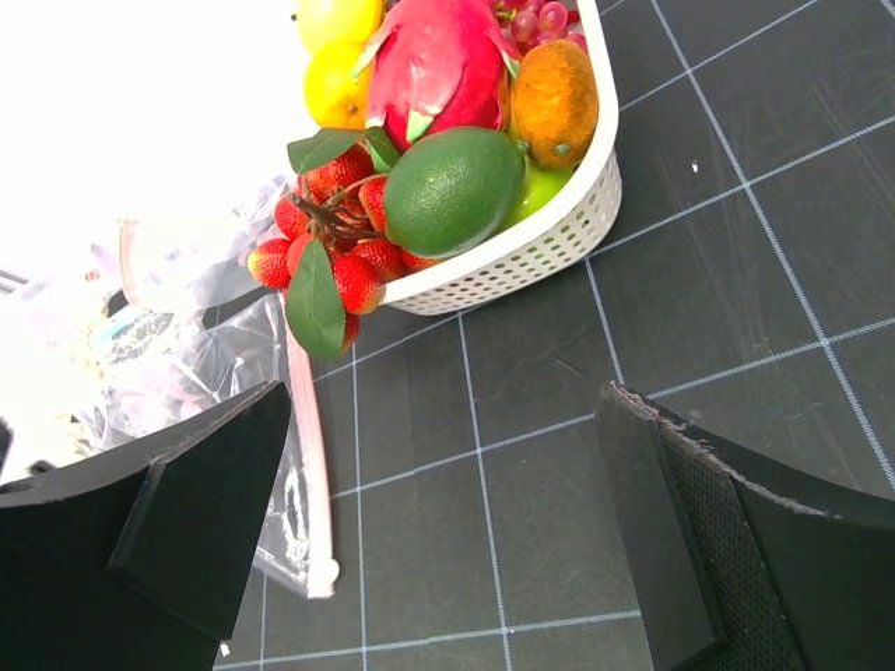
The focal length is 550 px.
Which horizontal direction in the frame leads the basket at pixel x=564, y=231 to the smooth green leaf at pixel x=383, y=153?
(A) left
(B) right
Answer: A
In the image, going from the smooth green leaf to the pink dragon fruit at pixel x=442, y=52, is the direction up or down?
(A) up
(B) down
Answer: A
Measured directly from the gripper's fingertips, is the glossy green round fruit at pixel x=455, y=185 at most 300 millimetres away?
(A) Yes
(B) No
Answer: A
